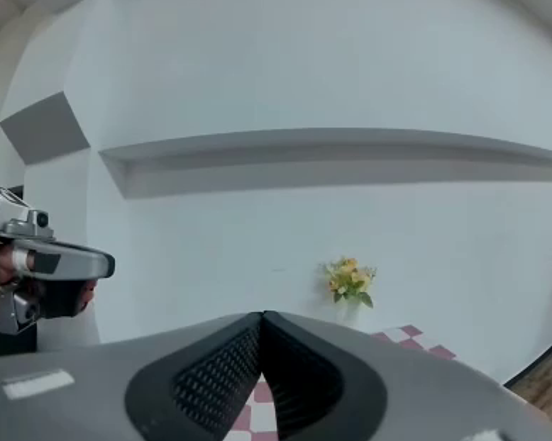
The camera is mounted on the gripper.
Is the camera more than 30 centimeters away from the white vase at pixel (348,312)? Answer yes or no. yes
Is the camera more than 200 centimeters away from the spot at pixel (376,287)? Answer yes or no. no
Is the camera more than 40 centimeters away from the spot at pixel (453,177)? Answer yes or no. yes
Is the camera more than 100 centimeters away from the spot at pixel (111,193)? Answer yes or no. no
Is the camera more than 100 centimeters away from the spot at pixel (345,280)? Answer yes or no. no
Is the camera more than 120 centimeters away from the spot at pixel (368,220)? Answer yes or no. no
